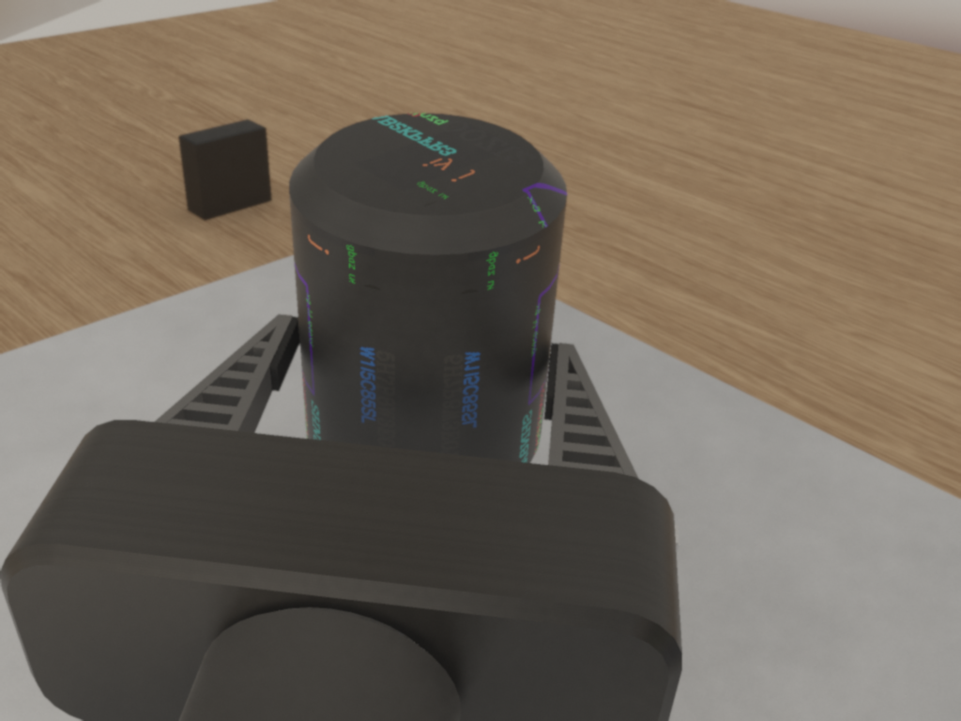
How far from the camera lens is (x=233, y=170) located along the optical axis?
8.782 feet

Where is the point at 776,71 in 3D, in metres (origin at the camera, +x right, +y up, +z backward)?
(1.173, 1.143, -4.066)

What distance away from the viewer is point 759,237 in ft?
8.898

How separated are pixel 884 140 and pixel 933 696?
3.421 meters

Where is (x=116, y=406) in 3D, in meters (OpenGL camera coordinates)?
(-0.155, -0.020, -0.437)

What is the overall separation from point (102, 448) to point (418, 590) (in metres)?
0.068

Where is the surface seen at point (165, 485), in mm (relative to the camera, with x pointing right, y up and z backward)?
(-56, -22, -183)

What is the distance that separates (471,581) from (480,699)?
0.026m

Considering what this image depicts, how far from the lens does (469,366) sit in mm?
235

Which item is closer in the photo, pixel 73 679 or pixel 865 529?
pixel 73 679

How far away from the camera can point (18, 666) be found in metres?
0.317

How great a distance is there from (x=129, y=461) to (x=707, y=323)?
7.218 feet

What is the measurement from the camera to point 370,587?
0.550 ft

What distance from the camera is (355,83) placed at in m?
3.748

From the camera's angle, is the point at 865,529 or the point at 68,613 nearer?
the point at 68,613

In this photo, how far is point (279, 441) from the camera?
7.63 inches

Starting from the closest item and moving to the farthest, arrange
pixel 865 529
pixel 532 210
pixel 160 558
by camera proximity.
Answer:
pixel 160 558 → pixel 532 210 → pixel 865 529

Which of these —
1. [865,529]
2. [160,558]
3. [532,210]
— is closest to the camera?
[160,558]

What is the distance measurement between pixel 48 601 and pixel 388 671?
0.063 m

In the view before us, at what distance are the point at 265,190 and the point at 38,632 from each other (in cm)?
268.8

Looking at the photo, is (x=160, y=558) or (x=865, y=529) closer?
(x=160, y=558)

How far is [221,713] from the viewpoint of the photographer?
153 mm

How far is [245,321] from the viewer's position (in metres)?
0.503
